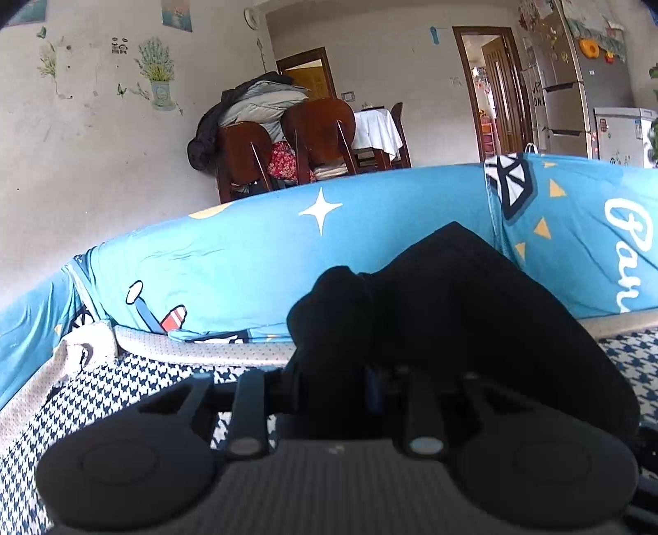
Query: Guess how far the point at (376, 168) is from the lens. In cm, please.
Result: 168.1 cm
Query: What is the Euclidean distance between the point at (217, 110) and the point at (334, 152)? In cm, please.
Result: 61.3 cm
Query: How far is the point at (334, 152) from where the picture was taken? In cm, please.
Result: 138.8 cm
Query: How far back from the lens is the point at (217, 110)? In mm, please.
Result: 1223 mm
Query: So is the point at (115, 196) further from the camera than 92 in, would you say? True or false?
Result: false
